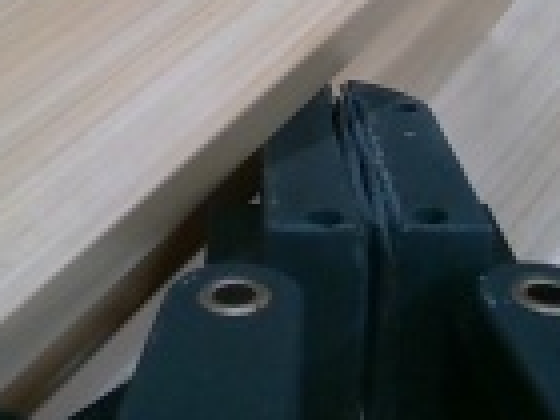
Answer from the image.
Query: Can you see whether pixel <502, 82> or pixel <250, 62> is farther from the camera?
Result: Pixel <502, 82>.
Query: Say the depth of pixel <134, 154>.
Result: About 75 mm.
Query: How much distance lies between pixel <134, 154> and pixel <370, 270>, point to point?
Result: About 24 mm.
